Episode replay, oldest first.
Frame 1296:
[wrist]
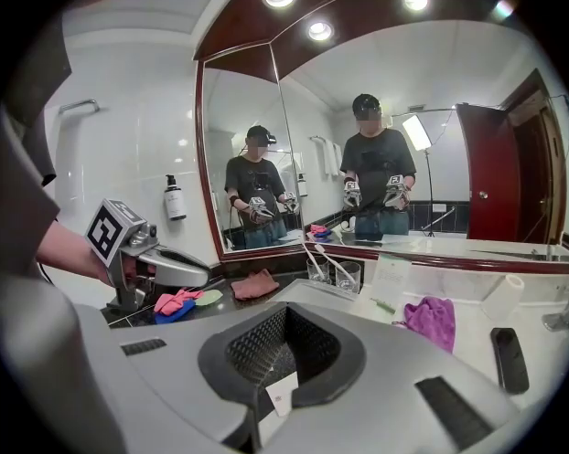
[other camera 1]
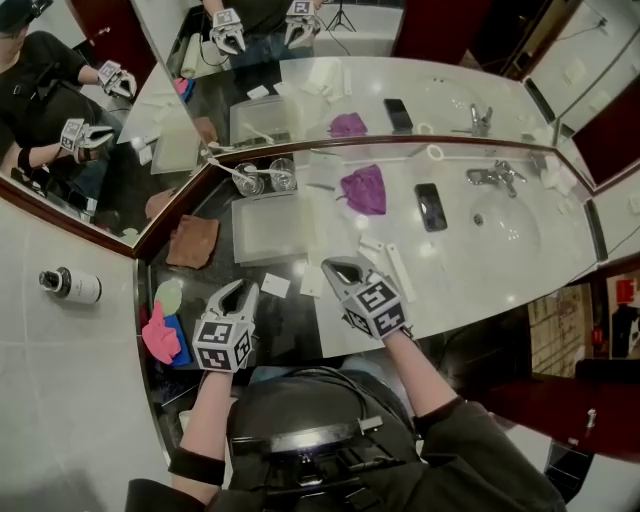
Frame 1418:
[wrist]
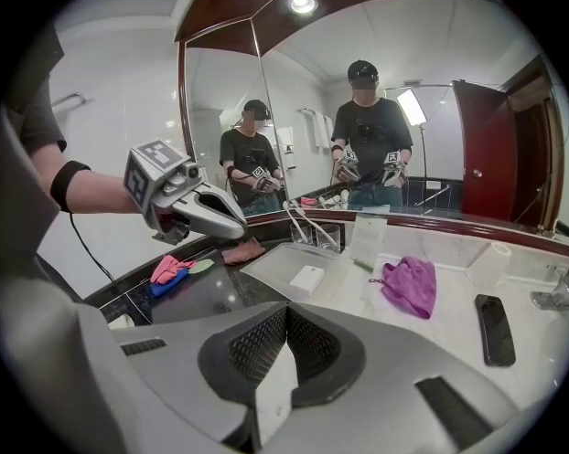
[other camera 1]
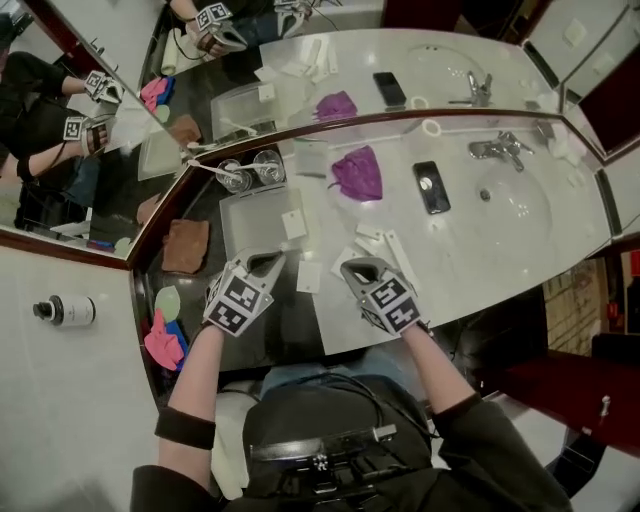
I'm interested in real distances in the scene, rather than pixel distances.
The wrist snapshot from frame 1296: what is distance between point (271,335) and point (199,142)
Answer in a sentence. Point (271,335) and point (199,142) are 70.1 cm apart.
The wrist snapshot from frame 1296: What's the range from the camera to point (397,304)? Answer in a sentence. The range from the camera to point (397,304) is 25.9 cm.
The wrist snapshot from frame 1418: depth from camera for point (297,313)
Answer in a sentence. Judging by eye, point (297,313) is 8.5 cm from the camera.
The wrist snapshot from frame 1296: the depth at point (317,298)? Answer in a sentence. Point (317,298) is at a depth of 33.8 cm.
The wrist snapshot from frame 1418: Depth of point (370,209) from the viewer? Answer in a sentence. The distance from the camera to point (370,209) comes out to 39.1 cm.
